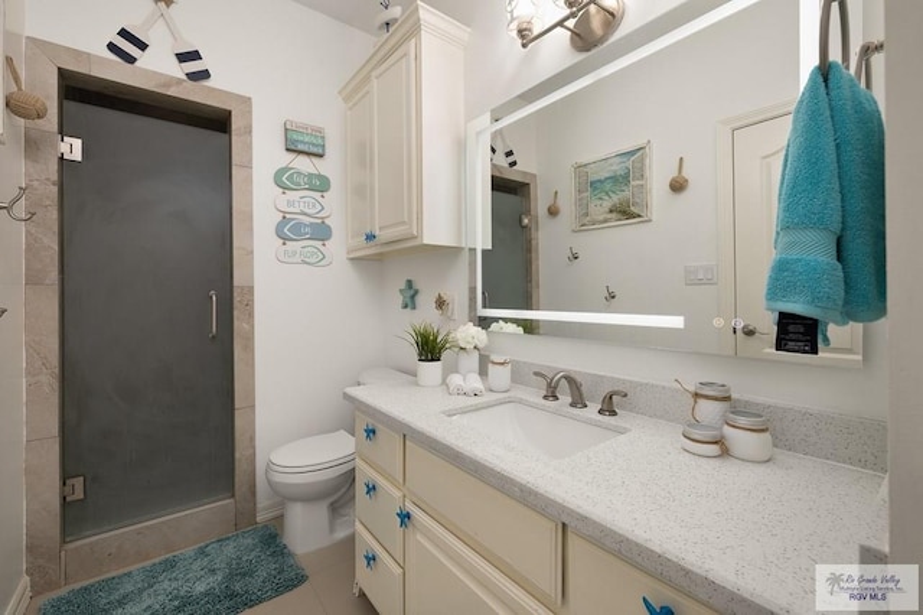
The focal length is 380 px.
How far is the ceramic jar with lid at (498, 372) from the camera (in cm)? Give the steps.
Edge pixels: (498, 356), (498, 392)
Actual size ≈ 13.7 cm
Size in the image = 392 - 356 = 36 px
Depth = focal length × actual size / size in the image = 380 × 13.7 / 36 = 144.6 cm
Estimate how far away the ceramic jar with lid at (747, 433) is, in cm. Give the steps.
Edge pixels: (747, 410), (747, 461)
Actual size ≈ 11.1 cm
Size in the image = 461 - 410 = 51 px
Depth = focal length × actual size / size in the image = 380 × 11.1 / 51 = 82.7 cm
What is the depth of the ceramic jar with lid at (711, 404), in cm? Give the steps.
Edge pixels: (711, 381), (711, 425)
Actual size ≈ 10.7 cm
Size in the image = 425 - 381 = 44 px
Depth = focal length × actual size / size in the image = 380 × 10.7 / 44 = 92.4 cm
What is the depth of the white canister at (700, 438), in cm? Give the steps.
Edge pixels: (681, 443), (724, 444)
Actual size ≈ 9.7 cm
Size in the image = √((724 - 681)² + (444 - 443)²) = 43 px
Depth = focal length × actual size / size in the image = 380 × 9.7 / 43 = 85.7 cm
